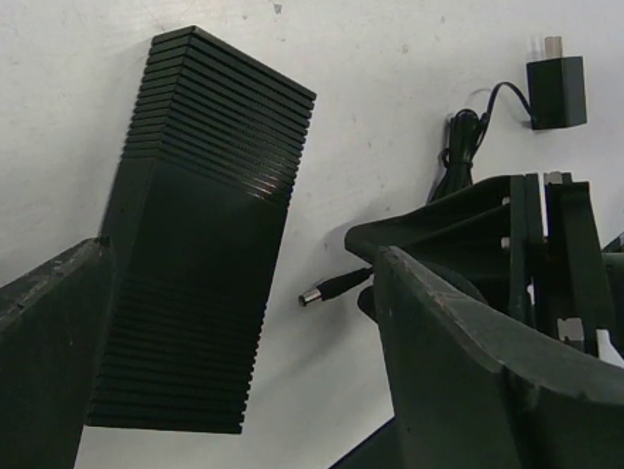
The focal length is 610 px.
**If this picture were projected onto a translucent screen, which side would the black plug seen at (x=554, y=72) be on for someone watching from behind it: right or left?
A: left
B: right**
A: left

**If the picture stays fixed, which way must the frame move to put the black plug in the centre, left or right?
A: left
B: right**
B: right

